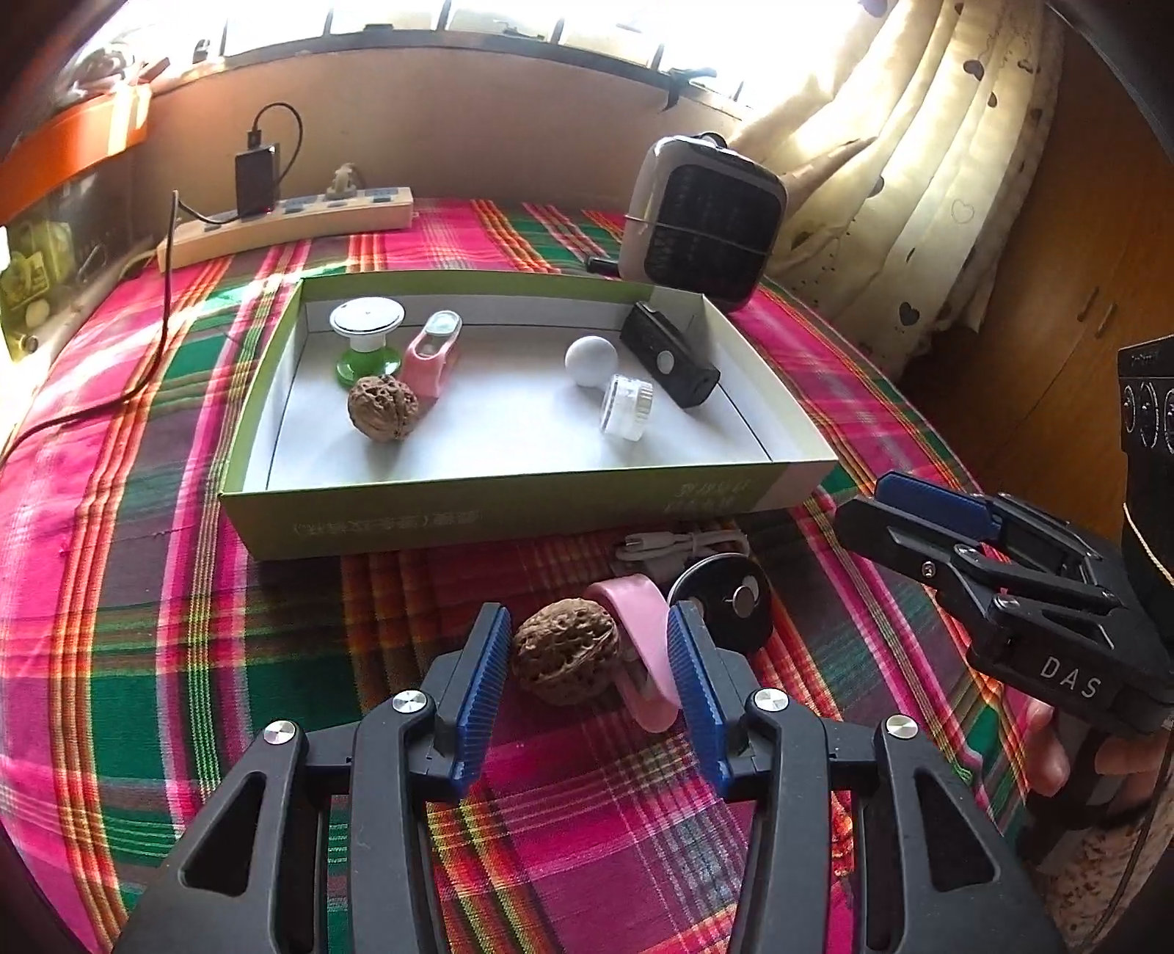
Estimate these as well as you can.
Q1. Please state where the round black disc is relative to the camera as three numbers (x, y, z) in millimetres, using axes x right, y down, z forward.
A1. (45, 33, 143)

Q2. Using a camera-centered coordinate system with x right, y down, z forward, where is the green-and-white spool, in millimetres?
A2. (-94, -68, 165)

Q3. What are the camera-frame x, y, z coordinates of the white ball, in millimetres? The axes are x right, y down, z forward.
A3. (2, -67, 212)

Q4. Taking the camera as the origin, where is the walnut? Express it as x, y, z in millimetres along x right, y down, z forward.
A4. (-76, -34, 153)

